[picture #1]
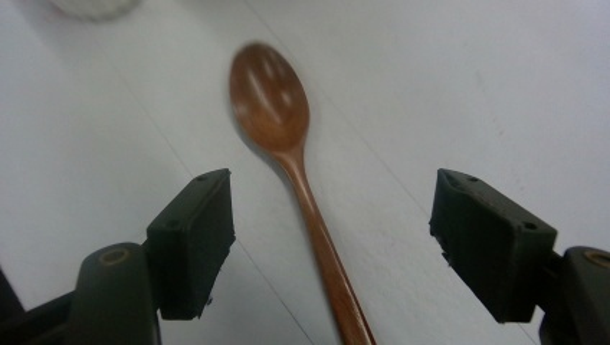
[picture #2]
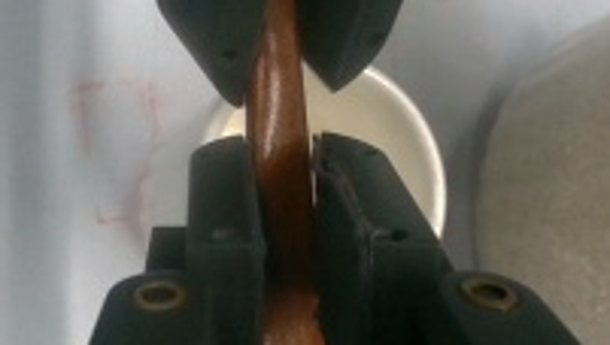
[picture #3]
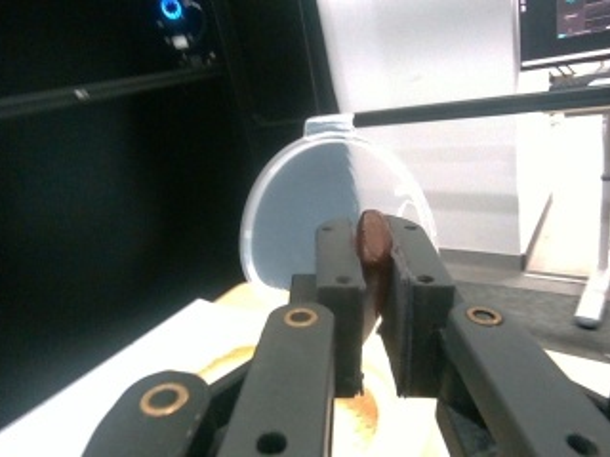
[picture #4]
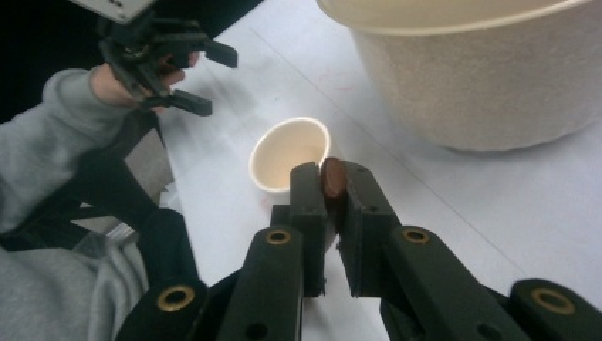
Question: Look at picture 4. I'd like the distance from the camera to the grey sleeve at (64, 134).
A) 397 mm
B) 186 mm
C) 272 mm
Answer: A

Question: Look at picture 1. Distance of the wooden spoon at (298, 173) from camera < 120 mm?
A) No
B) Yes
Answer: A

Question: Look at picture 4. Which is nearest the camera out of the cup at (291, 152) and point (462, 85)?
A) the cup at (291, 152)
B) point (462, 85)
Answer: B

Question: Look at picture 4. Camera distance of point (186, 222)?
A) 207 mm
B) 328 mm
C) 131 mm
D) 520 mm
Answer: B

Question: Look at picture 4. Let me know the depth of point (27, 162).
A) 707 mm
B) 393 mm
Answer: B

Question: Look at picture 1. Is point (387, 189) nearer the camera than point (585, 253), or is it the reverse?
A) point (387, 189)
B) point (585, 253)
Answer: B

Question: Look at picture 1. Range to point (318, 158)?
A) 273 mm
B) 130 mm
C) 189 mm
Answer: C

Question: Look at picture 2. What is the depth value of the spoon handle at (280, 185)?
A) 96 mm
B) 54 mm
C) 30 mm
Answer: A

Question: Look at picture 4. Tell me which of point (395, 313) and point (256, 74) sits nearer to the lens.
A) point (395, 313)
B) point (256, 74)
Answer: A

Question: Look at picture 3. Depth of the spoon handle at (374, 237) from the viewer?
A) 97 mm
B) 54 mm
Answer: A

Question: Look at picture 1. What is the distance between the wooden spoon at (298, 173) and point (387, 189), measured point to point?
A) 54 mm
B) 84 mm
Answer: A

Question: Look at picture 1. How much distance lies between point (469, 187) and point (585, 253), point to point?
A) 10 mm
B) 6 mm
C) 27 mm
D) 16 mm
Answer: C

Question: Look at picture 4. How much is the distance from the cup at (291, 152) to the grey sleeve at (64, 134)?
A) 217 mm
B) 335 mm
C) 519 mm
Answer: B

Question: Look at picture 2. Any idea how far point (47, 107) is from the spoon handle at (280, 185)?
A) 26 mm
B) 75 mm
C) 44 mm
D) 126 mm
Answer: D

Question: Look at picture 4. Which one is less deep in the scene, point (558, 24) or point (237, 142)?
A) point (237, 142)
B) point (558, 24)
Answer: B

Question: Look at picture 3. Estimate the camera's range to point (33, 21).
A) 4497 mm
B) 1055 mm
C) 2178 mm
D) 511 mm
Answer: B

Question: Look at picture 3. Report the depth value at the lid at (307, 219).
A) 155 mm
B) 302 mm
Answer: B

